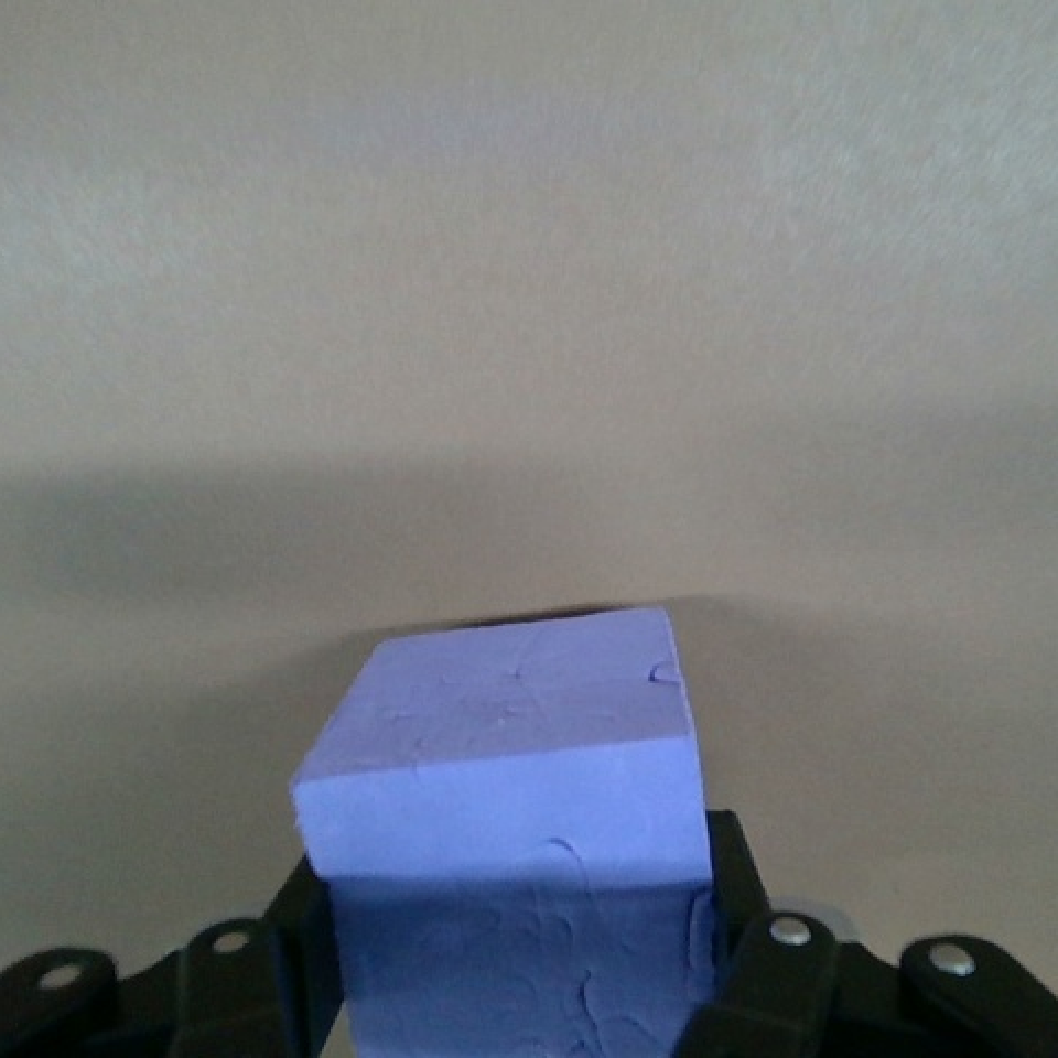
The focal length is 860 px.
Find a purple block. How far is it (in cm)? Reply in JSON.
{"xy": [501, 792], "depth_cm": 11.7}
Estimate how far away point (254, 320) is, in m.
0.183
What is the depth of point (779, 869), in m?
0.213
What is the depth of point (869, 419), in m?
0.188
